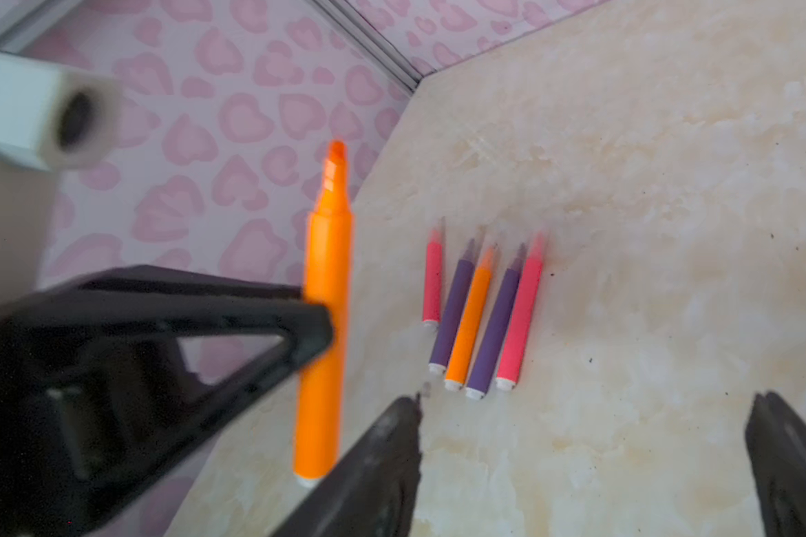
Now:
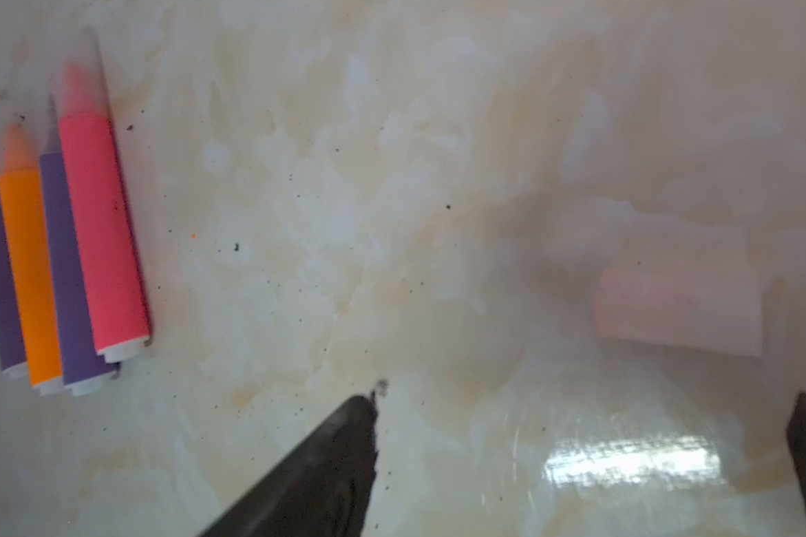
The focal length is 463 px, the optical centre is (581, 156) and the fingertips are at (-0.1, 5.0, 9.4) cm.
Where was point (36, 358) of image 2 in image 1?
[453, 366]
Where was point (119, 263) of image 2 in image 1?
[522, 338]
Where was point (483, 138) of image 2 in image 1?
[757, 368]
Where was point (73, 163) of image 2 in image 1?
[524, 280]
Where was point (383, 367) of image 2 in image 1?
[657, 465]
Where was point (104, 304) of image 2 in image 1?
[506, 356]
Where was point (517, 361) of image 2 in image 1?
[744, 496]
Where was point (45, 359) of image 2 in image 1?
[458, 369]
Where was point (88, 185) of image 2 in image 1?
[526, 293]
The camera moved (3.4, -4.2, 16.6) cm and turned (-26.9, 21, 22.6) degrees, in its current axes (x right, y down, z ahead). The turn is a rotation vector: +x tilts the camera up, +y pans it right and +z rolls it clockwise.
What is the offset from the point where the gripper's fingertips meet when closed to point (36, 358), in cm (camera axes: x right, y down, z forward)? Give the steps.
Same point in image 1: (453, 366)
Lens distortion: small
Corrected for the turn = (453, 366) rotated by (26.9, -21, -22.6) degrees = (330, 218)
Parallax in x = 330 − 36 = 294 px
Pixels from centre = 330 − 581 = -251 px
Depth = (focal length × move right − pixels from centre × move ahead) / parallax = (463 × 3.4 − (-251) × 16.6) / 294 = (1574.2 − (-4166.6)) / 294 = 5740.8 / 294 = 19.5 cm
Right of the camera ≈ -23.1 cm
Down from the camera ≈ 7.9 cm
From the fingertips = (right, down, depth) − fingertips = (-23.1, 7.9, 19.5) − (-0.1, 5.0, 9.4) = (-23.0, 2.9, 10.1) cm
Between the fingers? no
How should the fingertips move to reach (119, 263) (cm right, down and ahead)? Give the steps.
Same point in image 1: (522, 338)
Lens distortion: small
Corrected for the turn = (522, 338) rotated by (26.9, -21, -22.6) degrees = (383, 164)
Parallax in x = 383 − 119 = 264 px
Pixels from centre = 383 − 581 = -198 px
Depth = (focal length × move right − pixels from centre × move ahead) / parallax = (463 × 3.4 − (-198) × 16.6) / 264 = (1574.2 − (-3286.8)) / 264 = 4861 / 264 = 18.4 cm
Right of the camera ≈ -18.4 cm
Down from the camera ≈ 4.0 cm
From the fingertips = (right, down, depth) − fingertips = (-18.4, 4.0, 18.4) − (-0.1, 5.0, 9.4) = (-18.3, -1.0, 9.0) cm
Between the fingers? no
